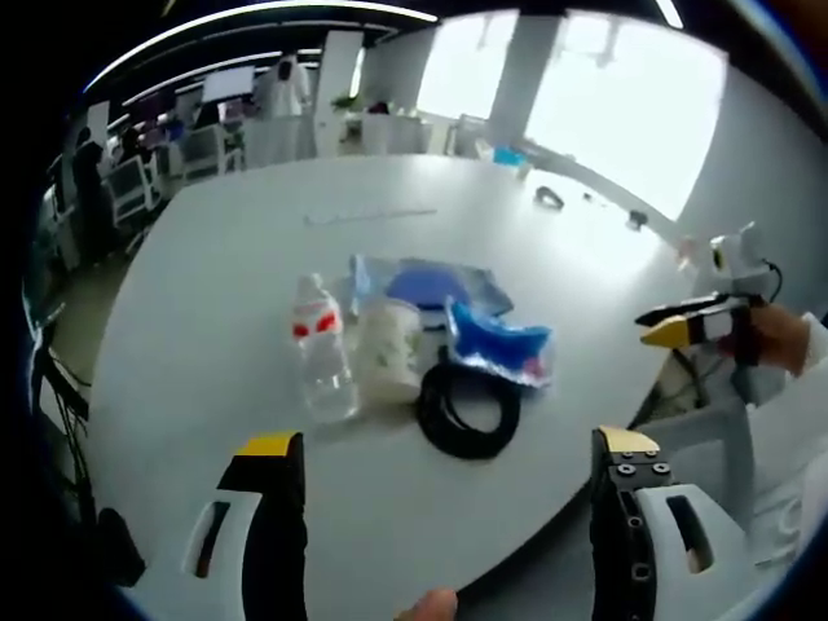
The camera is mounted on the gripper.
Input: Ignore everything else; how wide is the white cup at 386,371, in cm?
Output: 5.5 centimeters, roughly.
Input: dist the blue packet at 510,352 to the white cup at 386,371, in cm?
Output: Just about 14.4 centimeters.
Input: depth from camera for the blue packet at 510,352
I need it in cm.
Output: Estimated at 29.7 centimeters.
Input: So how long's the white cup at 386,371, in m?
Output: Somewhere around 0.095 meters.
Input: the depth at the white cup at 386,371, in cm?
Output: It's about 22.0 centimeters away.
